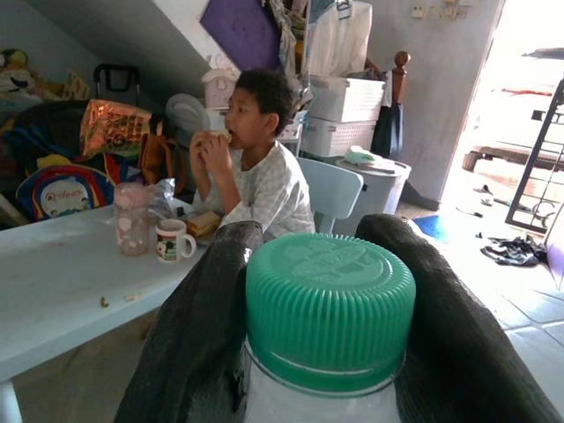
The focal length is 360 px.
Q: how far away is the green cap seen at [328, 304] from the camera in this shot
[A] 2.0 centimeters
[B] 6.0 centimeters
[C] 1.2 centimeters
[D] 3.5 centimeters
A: B
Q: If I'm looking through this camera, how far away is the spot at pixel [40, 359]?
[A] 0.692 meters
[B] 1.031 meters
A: A
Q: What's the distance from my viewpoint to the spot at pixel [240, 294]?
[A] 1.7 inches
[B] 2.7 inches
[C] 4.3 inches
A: B
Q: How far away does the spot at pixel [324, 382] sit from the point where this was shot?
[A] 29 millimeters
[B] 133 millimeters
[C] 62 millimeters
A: C
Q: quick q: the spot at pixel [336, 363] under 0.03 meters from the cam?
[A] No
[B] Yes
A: A
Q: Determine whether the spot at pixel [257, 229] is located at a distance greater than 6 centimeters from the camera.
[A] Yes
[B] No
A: A
